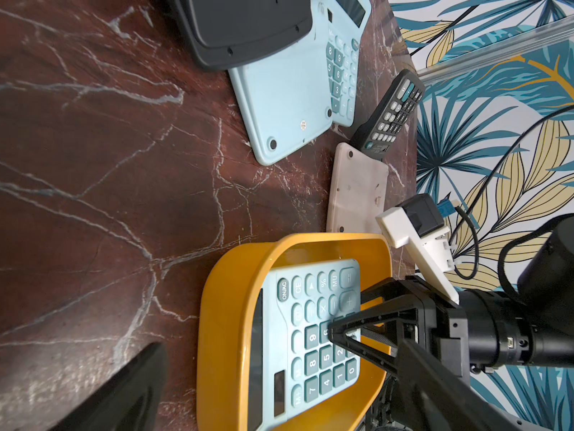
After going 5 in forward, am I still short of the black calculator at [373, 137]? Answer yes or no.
Yes
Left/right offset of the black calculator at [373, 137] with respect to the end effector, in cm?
That's 13.4 cm right.
